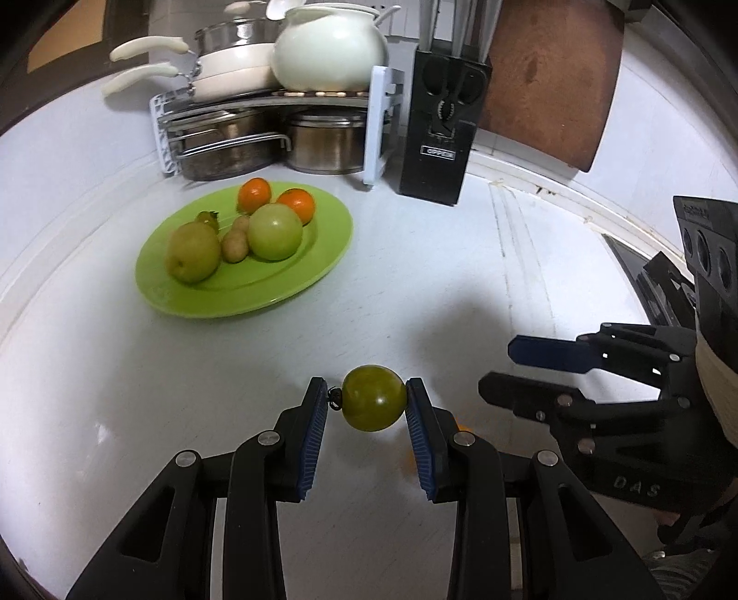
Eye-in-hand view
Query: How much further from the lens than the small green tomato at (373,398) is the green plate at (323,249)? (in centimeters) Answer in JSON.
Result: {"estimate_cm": 13.0}
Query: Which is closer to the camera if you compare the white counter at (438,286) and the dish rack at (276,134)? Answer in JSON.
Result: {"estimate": "white counter"}
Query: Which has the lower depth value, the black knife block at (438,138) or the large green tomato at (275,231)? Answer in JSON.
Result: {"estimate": "large green tomato"}
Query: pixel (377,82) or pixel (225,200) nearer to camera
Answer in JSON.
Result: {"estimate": "pixel (377,82)"}
